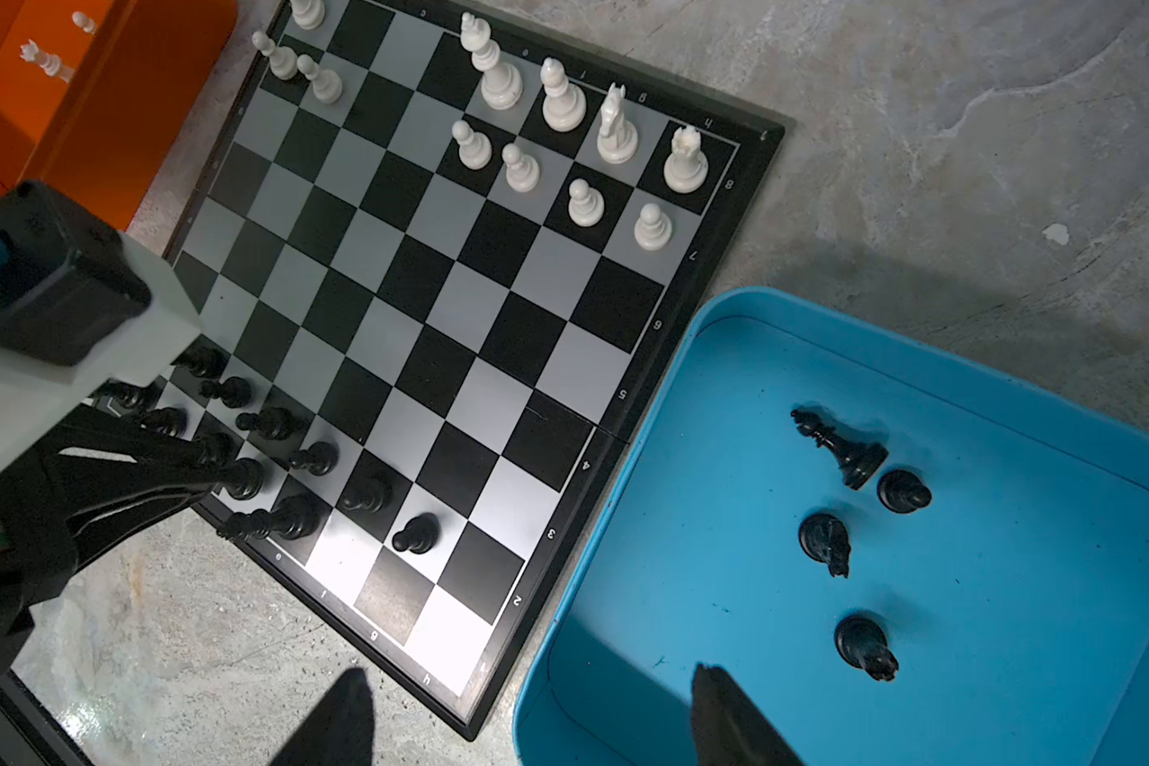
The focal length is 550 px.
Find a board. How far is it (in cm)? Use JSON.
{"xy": [455, 331], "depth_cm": 26.2}
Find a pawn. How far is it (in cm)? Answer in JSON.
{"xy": [520, 164], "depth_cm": 24.5}
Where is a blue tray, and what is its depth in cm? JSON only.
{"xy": [1071, 743], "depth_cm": 19.6}
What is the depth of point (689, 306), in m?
0.234
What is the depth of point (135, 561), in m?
0.321
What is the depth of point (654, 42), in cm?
26.6
